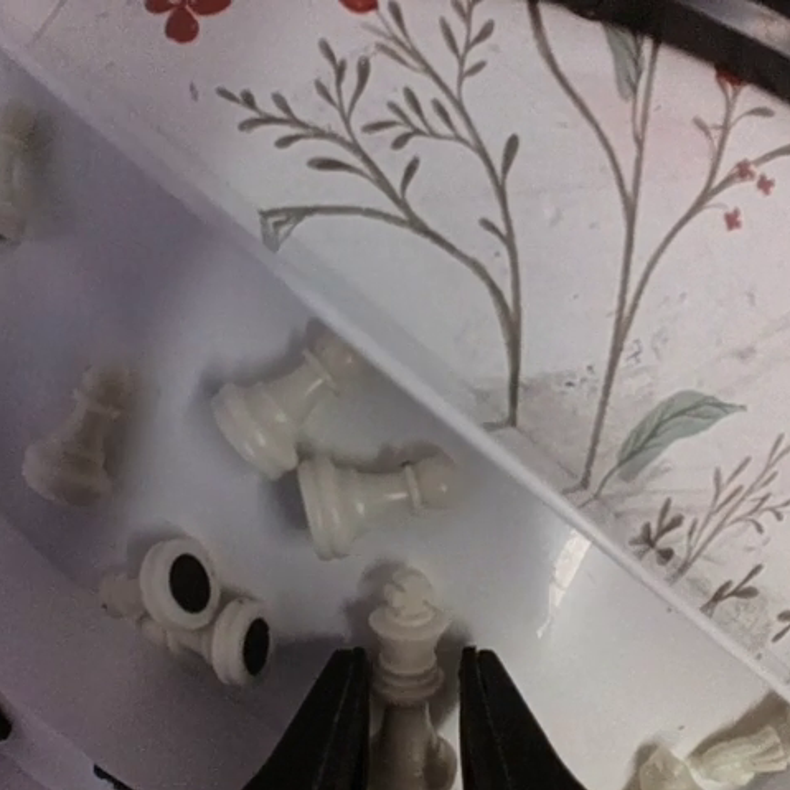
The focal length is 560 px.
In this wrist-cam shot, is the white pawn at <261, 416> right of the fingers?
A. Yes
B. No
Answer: B.
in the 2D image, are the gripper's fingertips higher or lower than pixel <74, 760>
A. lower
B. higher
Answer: B.
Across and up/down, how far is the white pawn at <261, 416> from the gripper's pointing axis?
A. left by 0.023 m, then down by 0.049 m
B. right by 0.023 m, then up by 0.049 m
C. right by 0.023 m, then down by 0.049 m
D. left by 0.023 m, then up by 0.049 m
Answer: D.
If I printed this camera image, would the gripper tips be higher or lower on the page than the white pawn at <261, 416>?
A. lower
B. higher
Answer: A.
